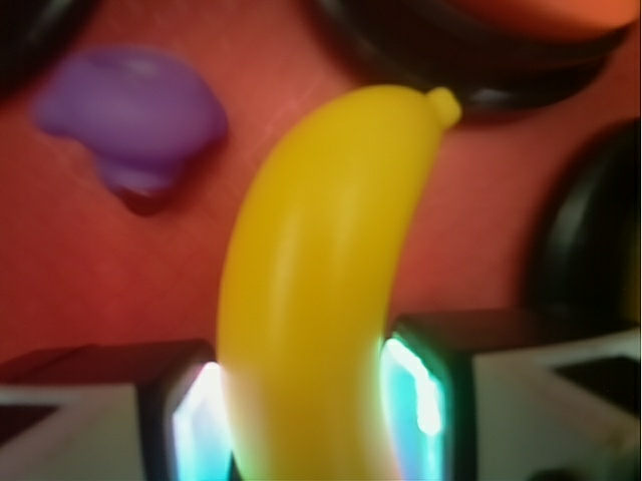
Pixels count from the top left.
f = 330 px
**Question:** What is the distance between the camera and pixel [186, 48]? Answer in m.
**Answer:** Relative to the camera, pixel [186, 48] sits at a depth of 0.081 m.

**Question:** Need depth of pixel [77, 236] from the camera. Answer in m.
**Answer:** From where the picture was taken, pixel [77, 236] is about 0.085 m away.

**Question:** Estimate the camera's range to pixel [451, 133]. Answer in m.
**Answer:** The range from the camera to pixel [451, 133] is 0.086 m.

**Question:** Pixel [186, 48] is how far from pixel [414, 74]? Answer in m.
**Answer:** The straight-line distance between pixel [414, 74] and pixel [186, 48] is 0.057 m.

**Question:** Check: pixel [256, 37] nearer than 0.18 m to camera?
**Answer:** yes

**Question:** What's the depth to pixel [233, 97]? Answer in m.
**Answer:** The camera sees pixel [233, 97] at a depth of 0.083 m.

